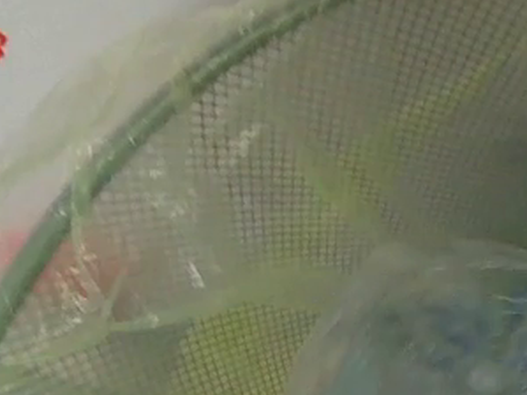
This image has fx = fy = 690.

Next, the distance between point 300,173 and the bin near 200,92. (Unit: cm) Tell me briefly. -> I'd say 4.2 cm.
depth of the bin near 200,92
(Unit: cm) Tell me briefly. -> Approximately 18.6 cm.
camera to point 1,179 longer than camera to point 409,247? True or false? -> False
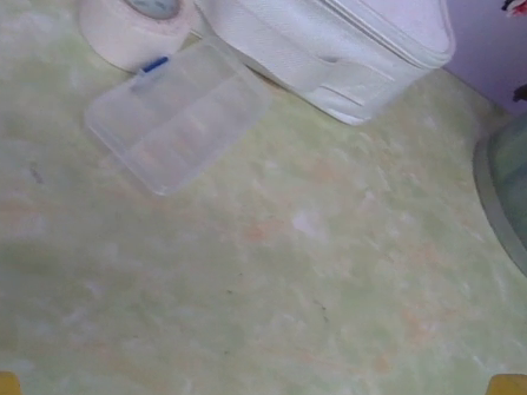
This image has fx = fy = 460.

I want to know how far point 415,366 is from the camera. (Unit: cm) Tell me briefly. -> Somewhere near 32.1 cm.
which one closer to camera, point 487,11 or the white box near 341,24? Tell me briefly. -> Pretty sure it's the white box near 341,24.
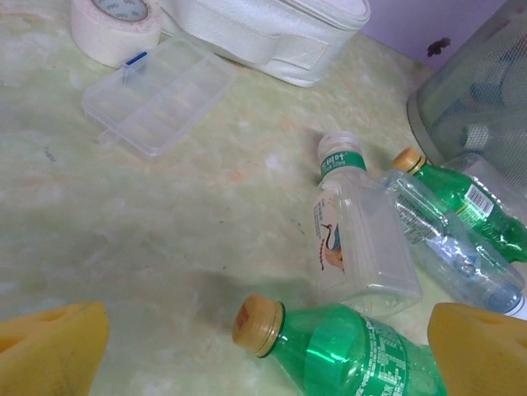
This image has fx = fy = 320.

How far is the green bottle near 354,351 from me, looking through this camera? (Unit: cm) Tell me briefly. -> Somewhere near 17.1 cm.
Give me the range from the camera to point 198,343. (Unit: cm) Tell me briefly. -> Estimated at 19.5 cm.
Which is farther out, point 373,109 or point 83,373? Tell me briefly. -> Point 373,109 lies farther out.
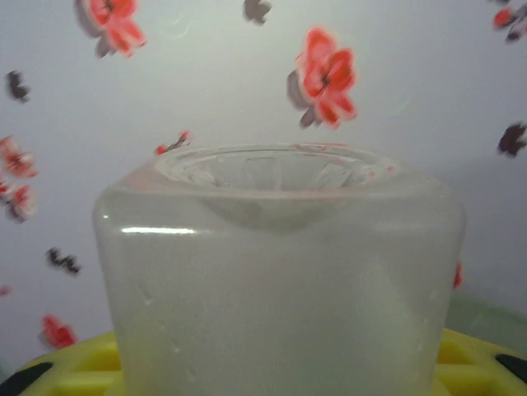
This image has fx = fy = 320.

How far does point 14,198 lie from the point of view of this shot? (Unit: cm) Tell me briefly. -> I'd estimate 53.5 cm.
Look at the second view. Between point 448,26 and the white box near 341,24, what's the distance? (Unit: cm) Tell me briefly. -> Approximately 11.2 cm.
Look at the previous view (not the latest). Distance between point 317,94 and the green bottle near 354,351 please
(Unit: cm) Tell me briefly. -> approx 28.9 cm
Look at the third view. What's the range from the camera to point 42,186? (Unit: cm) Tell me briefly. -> Point 42,186 sits about 19.6 cm away.
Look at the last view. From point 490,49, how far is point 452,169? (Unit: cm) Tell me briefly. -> About 14.3 cm, straight-line.
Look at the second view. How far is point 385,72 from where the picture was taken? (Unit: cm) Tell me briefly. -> 35.2 cm, roughly.
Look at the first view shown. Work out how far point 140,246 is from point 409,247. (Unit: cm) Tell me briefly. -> 9.9 cm
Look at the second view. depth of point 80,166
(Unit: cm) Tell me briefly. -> I'd estimate 24.8 cm.
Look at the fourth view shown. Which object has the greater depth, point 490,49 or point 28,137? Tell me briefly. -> It would be point 28,137.
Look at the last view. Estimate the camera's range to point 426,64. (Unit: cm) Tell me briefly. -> Approximately 37.7 cm.
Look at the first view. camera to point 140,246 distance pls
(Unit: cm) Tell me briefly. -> Its depth is about 19.4 cm.
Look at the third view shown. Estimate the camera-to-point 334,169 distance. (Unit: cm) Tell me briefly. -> Around 27.3 cm.
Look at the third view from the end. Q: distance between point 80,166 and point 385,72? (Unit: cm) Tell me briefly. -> I'd say 22.9 cm.
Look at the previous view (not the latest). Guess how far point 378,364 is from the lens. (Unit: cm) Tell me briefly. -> 17.2 cm or so.
